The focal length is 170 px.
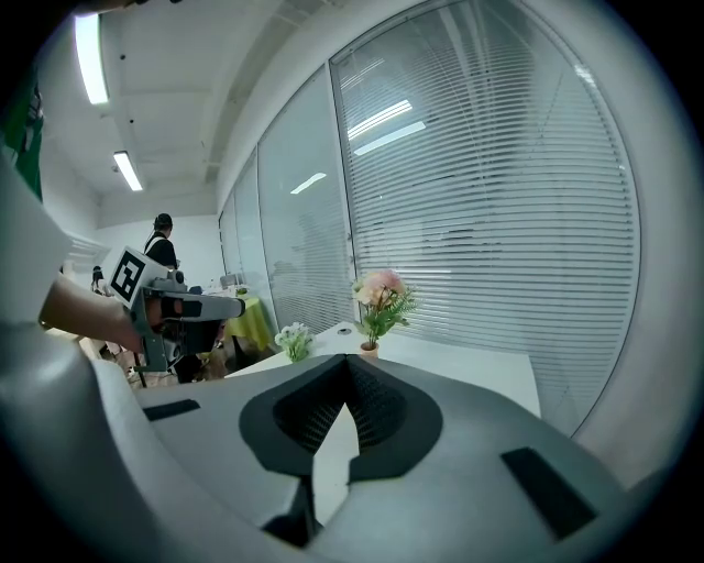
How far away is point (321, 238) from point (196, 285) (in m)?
4.20

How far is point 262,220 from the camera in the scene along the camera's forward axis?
142.4 cm

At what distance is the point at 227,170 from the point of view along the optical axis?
2286 millimetres

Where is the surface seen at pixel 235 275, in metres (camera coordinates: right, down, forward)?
(-2.003, -0.017, 2.580)

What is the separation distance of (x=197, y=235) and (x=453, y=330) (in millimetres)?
4969

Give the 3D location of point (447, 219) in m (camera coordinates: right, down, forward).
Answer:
(0.324, -0.191, 0.492)

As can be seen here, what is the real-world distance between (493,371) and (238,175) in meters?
2.98

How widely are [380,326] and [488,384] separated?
354mm

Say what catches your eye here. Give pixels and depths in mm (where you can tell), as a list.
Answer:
- pink flowers (380, 290): 371 mm
- person (162, 236)

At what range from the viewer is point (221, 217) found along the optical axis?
3.10 meters

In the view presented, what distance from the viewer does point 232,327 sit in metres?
1.37

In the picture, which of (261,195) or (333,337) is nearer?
(333,337)

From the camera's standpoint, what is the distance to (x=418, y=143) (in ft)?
1.59

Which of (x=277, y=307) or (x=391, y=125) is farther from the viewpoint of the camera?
(x=277, y=307)

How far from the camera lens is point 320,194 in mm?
844

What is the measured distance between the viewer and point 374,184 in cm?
64.1

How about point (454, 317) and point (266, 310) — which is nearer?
point (454, 317)

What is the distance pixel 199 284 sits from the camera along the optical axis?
318.5cm
